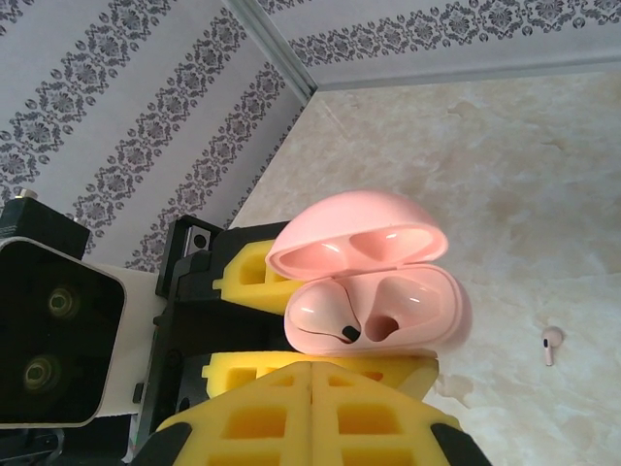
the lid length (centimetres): 4.1
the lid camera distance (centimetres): 8.9
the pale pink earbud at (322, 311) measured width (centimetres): 1.8
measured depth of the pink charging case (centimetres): 9.7
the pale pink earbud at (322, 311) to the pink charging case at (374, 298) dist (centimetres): 1.4
